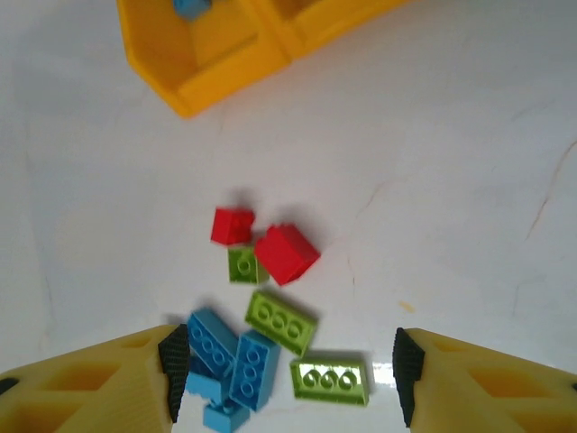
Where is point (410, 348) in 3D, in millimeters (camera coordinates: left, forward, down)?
(-29, 82, 31)

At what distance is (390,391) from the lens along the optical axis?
27.4 cm

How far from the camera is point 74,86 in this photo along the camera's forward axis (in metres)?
0.461

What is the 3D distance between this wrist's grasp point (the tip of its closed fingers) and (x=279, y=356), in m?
0.245

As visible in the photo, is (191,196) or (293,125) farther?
(191,196)

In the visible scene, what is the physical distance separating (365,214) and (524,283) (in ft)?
0.376

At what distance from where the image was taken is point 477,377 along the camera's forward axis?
0.231 feet

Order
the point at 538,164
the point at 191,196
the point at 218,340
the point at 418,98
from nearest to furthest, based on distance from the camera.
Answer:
the point at 538,164, the point at 418,98, the point at 218,340, the point at 191,196

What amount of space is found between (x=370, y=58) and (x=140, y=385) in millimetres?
273

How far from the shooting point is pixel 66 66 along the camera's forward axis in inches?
18.45

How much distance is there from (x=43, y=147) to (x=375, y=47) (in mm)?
477

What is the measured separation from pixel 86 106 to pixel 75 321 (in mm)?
287

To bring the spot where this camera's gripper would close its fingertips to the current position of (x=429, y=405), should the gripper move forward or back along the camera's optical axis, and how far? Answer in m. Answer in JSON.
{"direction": "back", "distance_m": 0.021}

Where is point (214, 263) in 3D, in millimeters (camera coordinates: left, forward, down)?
(73, 355, 47)

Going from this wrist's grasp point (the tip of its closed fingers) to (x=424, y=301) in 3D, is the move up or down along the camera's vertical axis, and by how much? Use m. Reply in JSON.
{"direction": "down", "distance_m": 0.029}

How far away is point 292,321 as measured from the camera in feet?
0.996

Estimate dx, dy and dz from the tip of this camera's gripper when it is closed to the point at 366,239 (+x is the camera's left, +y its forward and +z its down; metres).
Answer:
(-0.061, 0.185, -0.016)

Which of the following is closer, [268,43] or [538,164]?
[538,164]

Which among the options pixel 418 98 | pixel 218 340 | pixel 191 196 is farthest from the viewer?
pixel 191 196

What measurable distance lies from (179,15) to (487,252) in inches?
13.48

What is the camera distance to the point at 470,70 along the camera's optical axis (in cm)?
23.9

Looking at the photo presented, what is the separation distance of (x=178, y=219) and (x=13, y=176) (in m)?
0.361

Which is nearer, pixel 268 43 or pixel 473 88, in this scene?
pixel 473 88

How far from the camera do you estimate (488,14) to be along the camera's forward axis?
0.763 feet

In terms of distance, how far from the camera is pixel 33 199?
0.521 meters

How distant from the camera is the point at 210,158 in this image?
0.352 meters

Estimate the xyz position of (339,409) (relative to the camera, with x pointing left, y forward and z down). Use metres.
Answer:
(-0.044, 0.295, 0.162)
